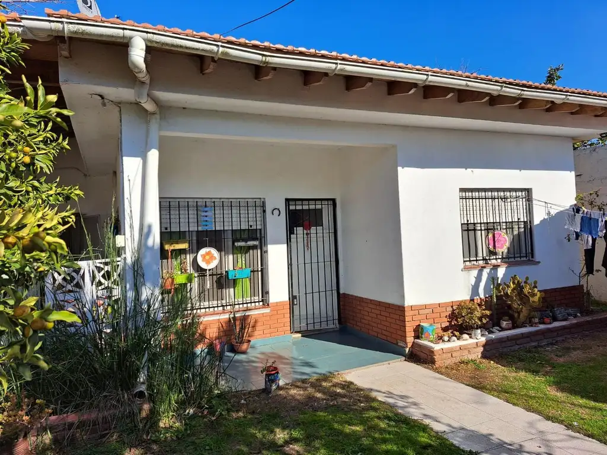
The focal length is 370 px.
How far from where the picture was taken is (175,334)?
4633mm

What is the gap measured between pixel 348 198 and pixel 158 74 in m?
4.84

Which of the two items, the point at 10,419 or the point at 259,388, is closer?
the point at 10,419

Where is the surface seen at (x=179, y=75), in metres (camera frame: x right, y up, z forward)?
(-1.74, 2.14, 5.17)

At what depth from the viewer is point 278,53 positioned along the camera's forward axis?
505 cm

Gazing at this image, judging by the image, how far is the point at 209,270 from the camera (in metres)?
7.63

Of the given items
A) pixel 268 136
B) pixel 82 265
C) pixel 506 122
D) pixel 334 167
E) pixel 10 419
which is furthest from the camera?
pixel 334 167

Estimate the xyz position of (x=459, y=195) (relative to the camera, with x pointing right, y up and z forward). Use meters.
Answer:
(3.27, 0.66, 7.69)

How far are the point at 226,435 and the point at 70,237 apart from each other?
7.88 m

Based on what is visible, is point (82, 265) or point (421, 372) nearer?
point (82, 265)

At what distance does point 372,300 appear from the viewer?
25.7ft

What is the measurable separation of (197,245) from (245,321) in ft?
6.04

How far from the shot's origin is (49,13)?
409 cm

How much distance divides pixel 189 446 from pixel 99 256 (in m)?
2.73

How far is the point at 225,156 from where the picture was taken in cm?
771

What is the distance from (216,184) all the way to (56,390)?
448 cm

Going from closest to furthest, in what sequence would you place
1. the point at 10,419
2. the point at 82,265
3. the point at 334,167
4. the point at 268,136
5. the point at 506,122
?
the point at 10,419 < the point at 82,265 < the point at 268,136 < the point at 506,122 < the point at 334,167

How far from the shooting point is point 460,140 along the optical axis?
7.65 meters

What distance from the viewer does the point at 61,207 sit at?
8.96 m

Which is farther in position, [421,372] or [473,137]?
[473,137]

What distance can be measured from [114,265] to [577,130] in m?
9.85

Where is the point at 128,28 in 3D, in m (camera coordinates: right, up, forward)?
(-2.04, 2.33, 4.29)

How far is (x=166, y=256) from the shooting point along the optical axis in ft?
23.9
